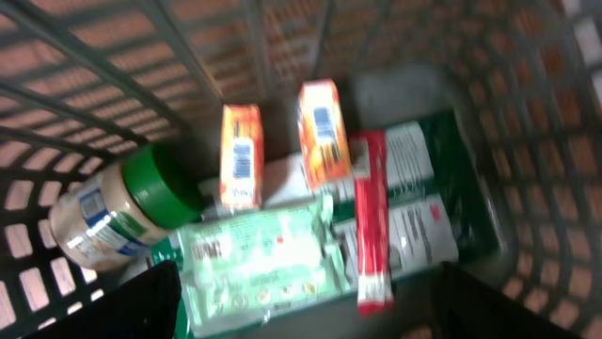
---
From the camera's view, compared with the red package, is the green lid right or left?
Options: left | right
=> left
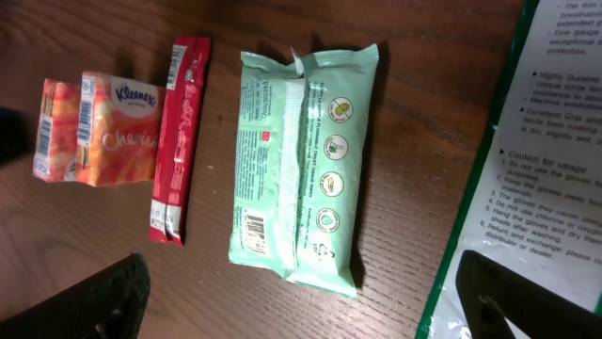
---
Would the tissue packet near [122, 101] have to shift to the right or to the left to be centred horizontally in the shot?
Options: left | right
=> right
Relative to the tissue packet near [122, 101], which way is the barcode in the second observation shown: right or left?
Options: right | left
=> right
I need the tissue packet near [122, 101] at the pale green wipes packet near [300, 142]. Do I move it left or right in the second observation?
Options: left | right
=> right
